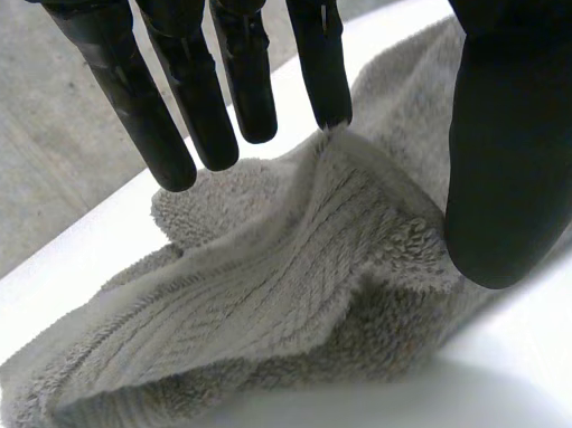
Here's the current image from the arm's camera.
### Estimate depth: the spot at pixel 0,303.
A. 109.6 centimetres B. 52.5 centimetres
B. 52.5 centimetres

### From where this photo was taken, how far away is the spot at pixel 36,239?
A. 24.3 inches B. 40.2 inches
A. 24.3 inches

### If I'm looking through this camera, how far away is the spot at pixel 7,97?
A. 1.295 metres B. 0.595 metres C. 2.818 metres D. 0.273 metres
B. 0.595 metres

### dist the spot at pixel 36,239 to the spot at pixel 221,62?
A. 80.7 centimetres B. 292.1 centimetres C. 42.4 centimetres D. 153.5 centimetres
C. 42.4 centimetres

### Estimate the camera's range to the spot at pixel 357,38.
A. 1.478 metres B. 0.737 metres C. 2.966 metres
B. 0.737 metres

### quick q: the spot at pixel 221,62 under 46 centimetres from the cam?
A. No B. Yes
A. No

